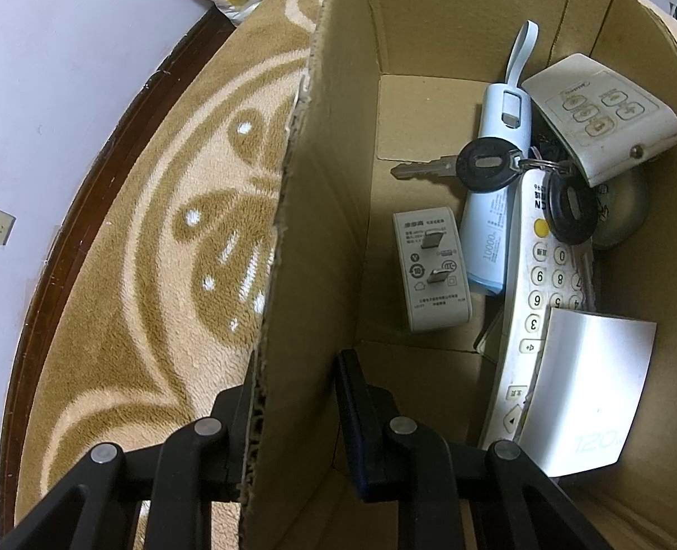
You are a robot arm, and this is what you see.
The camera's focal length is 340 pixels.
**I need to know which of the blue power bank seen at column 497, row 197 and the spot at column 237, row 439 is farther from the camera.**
the blue power bank seen at column 497, row 197

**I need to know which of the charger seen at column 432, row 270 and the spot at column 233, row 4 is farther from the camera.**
the spot at column 233, row 4

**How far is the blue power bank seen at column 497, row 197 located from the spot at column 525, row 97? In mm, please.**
60 mm

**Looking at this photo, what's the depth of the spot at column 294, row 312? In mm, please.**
80 mm

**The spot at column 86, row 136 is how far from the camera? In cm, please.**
72.0 cm

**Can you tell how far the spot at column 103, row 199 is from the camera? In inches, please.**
33.1 in

